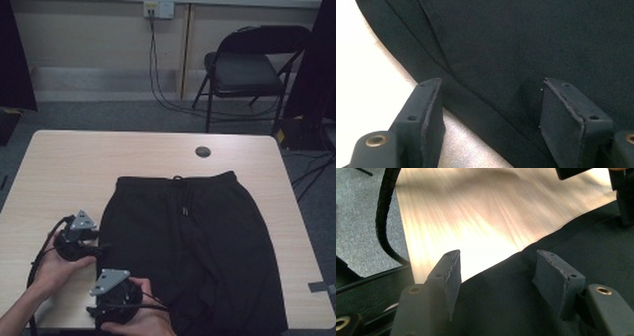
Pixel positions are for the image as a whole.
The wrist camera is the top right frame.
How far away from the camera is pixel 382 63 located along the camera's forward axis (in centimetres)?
13.8

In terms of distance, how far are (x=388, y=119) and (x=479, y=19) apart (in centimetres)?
9.1

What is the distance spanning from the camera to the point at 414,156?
75 millimetres

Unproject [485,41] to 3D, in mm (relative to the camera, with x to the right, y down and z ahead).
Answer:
(0, -29, 167)

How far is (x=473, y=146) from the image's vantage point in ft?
0.41

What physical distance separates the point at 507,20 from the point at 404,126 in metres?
0.12

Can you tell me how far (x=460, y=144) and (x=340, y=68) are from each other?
8.4 cm

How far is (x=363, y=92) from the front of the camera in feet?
0.44

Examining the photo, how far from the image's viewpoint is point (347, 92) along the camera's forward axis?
0.13m

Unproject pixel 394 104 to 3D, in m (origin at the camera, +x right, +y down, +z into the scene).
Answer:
(-0.051, 0.011, 0.135)

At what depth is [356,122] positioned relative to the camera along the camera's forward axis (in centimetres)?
12.8

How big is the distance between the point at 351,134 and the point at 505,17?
124 mm

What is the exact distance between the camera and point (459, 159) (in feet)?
0.41

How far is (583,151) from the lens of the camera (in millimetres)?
77
